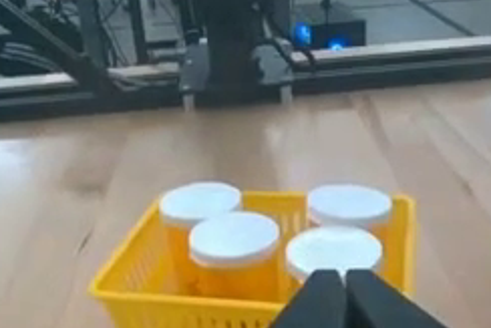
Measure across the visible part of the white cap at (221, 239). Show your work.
Physical size ≈ 4.4 cm
Edges: (190, 239), (278, 239)
Apparent size = 278 - 190 = 88 px
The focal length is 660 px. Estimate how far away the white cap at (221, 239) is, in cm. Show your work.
Distance from the camera = focal length · physical size / apparent size = 660 · 4.4 / 88 = 33.0 cm
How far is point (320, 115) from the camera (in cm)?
68.2
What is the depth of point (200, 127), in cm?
67.1
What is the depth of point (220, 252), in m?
0.316
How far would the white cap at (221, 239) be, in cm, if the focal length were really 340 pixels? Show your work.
Distance from the camera = focal length · physical size / apparent size = 340 · 4.4 / 88 = 17.0 cm
